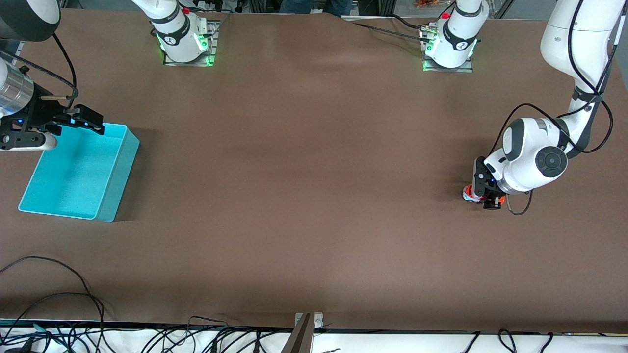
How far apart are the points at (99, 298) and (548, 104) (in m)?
1.678
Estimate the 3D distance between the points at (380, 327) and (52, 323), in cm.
99.5
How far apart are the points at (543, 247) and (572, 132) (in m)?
0.458
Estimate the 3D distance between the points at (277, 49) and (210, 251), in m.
0.799
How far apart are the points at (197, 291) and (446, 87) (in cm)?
113.3
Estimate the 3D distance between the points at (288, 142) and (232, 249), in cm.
41.0
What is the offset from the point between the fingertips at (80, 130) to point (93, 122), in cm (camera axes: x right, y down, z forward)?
7.5, -0.6, -6.5
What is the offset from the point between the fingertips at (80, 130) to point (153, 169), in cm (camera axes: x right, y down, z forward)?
-4.5, 7.8, 41.0
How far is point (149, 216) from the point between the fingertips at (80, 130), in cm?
42.6
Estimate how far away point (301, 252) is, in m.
1.025
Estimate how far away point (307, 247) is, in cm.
102.8
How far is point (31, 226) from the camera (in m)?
1.055
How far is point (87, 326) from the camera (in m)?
0.967
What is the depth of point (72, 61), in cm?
126.7
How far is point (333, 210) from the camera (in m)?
1.070
